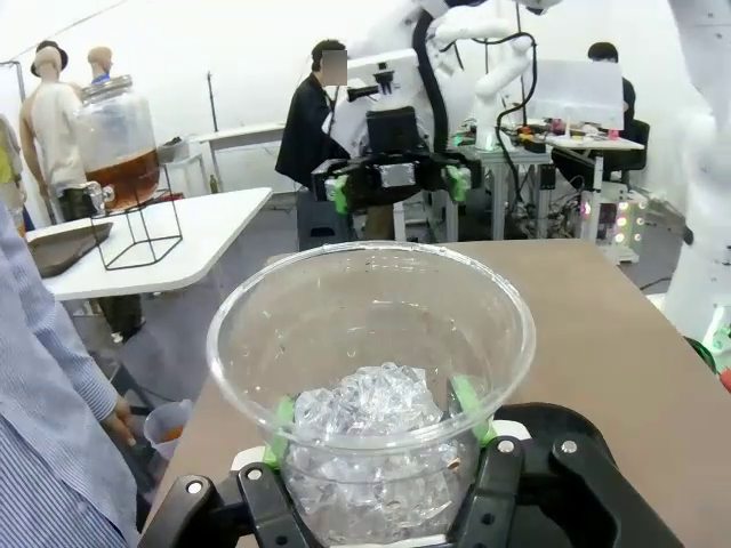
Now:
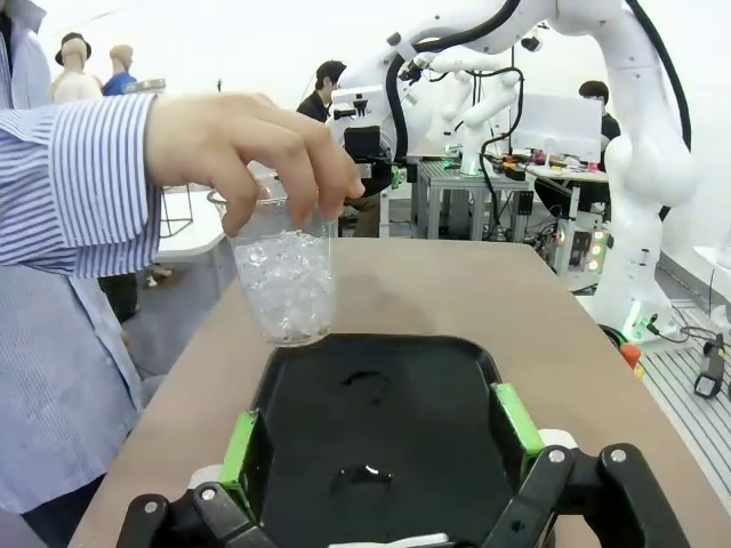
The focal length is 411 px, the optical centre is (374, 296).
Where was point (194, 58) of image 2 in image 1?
[181, 52]
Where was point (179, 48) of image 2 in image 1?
[164, 43]
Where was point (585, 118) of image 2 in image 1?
[604, 83]
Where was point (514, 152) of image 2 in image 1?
[529, 122]
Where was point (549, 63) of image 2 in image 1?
[556, 26]
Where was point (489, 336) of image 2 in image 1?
[582, 391]
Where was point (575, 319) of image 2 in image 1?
[672, 348]
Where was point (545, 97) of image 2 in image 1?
[559, 62]
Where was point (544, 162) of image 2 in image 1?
[563, 132]
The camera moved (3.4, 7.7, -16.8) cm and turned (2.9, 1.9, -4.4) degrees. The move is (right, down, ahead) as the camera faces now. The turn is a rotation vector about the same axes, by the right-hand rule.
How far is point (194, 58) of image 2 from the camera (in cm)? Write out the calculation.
Match in image 1: (181, 52)
Lens distortion: too large to triangulate
Estimated depth ≈ 323.6 cm
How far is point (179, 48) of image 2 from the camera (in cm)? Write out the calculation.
Match in image 1: (164, 43)
Lens distortion: too large to triangulate
Estimated depth ≈ 316.3 cm
